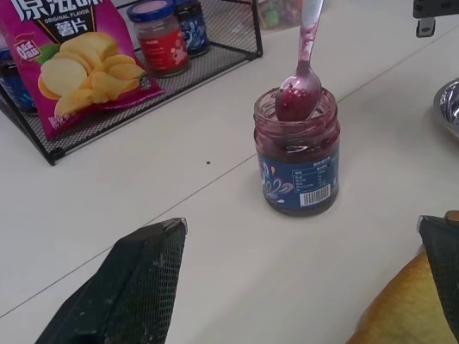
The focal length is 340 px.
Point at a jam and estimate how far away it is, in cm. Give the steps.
Pixel: (297, 151)
Edge pixels: (257, 152), (338, 152)
Size in the image = 338 - 257 = 81 px
Real size ~ 5.3 cm
Depth = focal length * real size / size in the image = 340 * 5.3 / 81 = 22.2 cm
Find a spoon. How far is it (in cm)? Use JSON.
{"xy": [299, 94], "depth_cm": 20.4}
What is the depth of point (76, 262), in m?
0.244
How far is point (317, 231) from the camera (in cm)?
24.2
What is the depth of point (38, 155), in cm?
35.3
